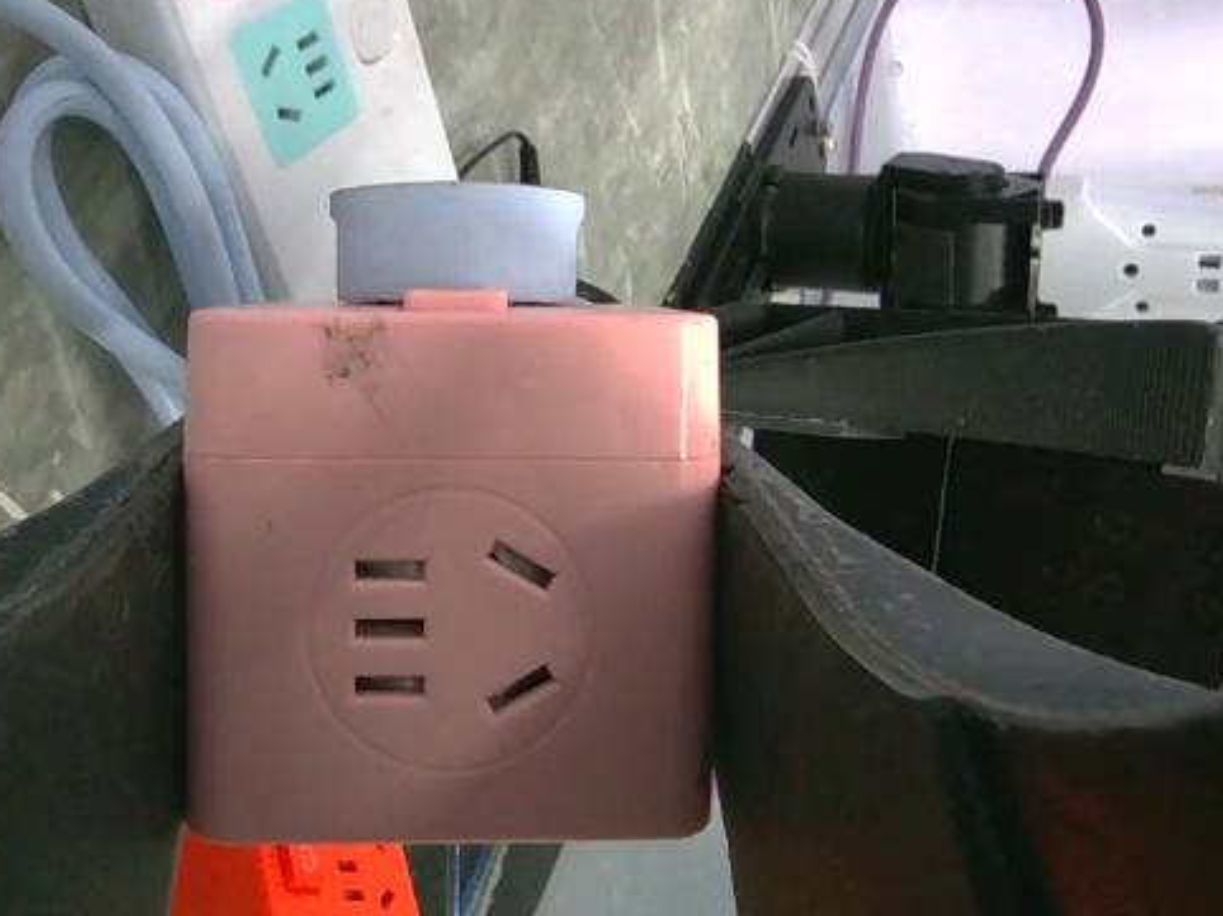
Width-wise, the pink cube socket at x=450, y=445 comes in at 5.5 cm.
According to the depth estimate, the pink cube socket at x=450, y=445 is 11.5 cm from the camera.
